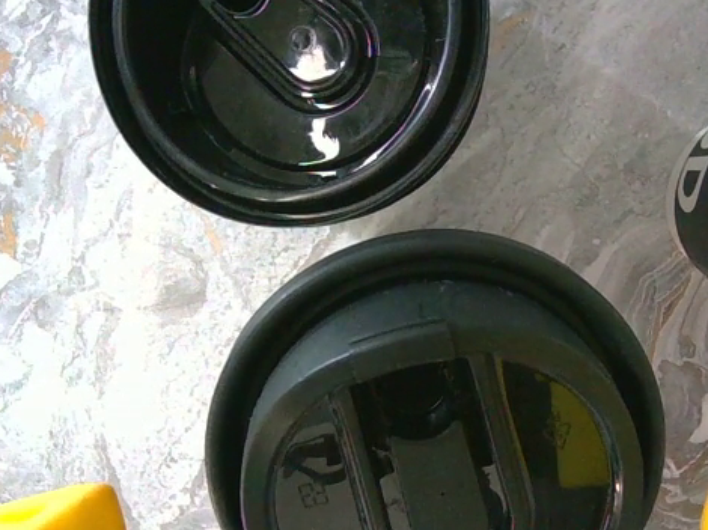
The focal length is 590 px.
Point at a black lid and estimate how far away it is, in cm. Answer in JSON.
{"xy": [291, 68], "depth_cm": 14.3}
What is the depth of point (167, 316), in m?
0.217
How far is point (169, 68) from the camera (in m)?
0.144
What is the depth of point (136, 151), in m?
0.134
